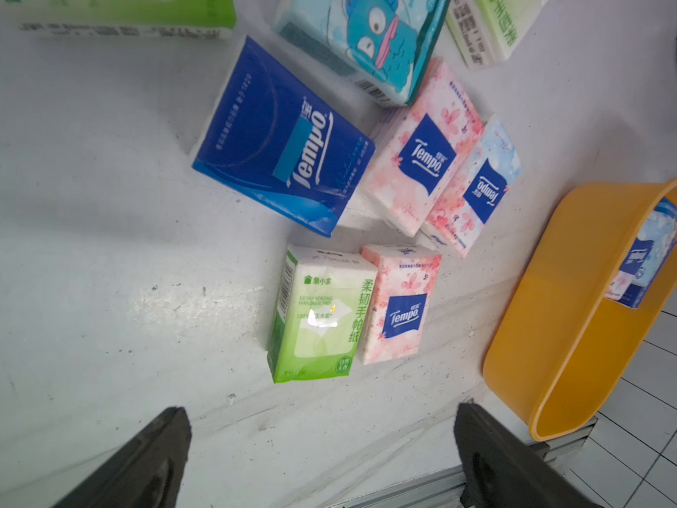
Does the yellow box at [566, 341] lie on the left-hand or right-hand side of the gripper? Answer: right
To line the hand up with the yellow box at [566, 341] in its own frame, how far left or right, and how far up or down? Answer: right by 20 cm and down by 7 cm
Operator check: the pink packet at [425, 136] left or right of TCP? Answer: right
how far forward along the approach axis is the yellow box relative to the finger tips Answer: 11 cm
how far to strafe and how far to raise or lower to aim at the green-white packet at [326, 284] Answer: right by 1 cm and up by 0 cm
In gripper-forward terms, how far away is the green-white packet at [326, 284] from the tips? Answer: 7 cm
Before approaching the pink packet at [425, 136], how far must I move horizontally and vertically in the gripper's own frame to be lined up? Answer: right by 6 cm and up by 7 cm
